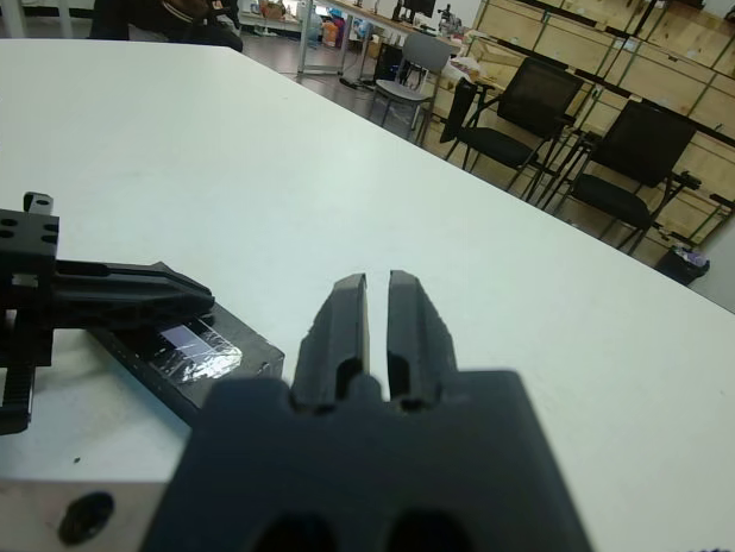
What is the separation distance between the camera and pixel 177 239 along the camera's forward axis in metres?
0.300

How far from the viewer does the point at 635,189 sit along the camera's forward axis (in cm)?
213.3

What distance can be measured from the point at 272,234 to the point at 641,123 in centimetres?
247.4

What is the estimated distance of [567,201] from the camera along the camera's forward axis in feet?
7.885

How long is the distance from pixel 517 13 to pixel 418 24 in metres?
0.998

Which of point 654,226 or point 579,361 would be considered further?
point 654,226

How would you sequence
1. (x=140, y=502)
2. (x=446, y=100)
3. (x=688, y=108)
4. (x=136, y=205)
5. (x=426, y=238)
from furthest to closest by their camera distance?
(x=446, y=100)
(x=688, y=108)
(x=426, y=238)
(x=136, y=205)
(x=140, y=502)

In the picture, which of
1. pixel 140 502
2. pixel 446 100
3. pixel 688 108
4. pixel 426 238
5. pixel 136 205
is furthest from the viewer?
pixel 446 100

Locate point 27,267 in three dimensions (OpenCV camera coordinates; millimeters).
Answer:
(-130, -3, 135)

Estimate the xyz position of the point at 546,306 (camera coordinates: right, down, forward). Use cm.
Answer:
(19.6, 3.3, 38.1)

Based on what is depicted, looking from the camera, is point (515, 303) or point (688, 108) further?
point (688, 108)

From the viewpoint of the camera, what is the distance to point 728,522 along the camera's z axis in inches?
8.77

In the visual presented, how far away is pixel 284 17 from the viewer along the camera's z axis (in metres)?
3.807

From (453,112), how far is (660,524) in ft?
8.061

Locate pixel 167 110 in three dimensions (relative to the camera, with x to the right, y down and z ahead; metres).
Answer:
(-0.284, -0.235, 0.517)

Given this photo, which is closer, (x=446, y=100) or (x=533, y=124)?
(x=533, y=124)

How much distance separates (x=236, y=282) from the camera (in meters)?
0.279

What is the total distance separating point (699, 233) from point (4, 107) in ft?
9.608

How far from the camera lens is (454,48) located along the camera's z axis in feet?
7.850

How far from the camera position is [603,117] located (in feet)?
7.252

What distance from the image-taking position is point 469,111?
241.5 cm

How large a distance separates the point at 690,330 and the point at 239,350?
54.1 centimetres

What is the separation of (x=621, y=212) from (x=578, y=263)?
182.5 cm
